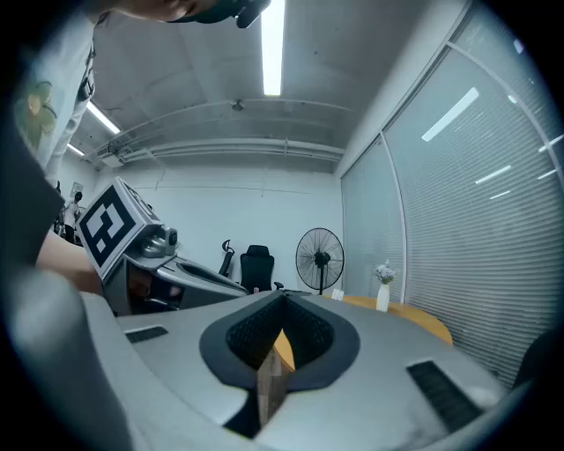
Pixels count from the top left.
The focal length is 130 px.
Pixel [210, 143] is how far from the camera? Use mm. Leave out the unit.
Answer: 1923
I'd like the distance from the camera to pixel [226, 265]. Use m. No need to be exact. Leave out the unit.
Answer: 1.75
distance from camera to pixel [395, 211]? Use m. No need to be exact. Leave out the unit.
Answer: 0.97
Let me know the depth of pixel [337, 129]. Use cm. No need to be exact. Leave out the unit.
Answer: 212
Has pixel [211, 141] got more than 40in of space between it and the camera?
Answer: Yes
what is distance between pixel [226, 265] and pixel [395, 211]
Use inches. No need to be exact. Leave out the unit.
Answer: 82
